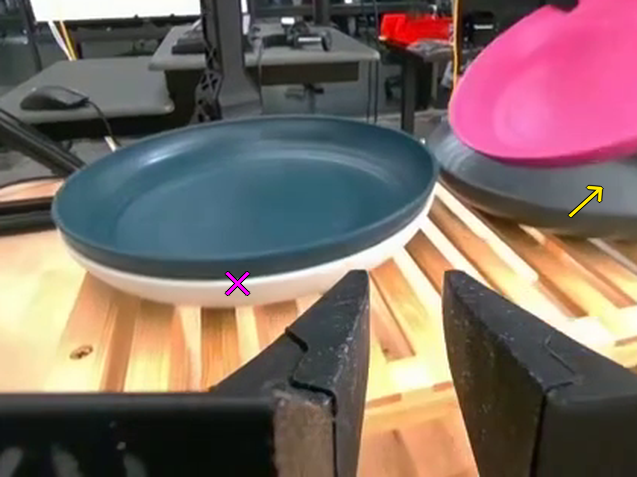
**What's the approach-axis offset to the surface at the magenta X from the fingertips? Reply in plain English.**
6.9 cm.

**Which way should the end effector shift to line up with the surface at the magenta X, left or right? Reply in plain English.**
For the surface at the magenta X, it's left.

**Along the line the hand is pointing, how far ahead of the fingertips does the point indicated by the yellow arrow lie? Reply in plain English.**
The point indicated by the yellow arrow is 19.2 cm ahead.

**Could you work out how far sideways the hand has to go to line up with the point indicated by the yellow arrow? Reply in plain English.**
13.3 cm right, approximately.

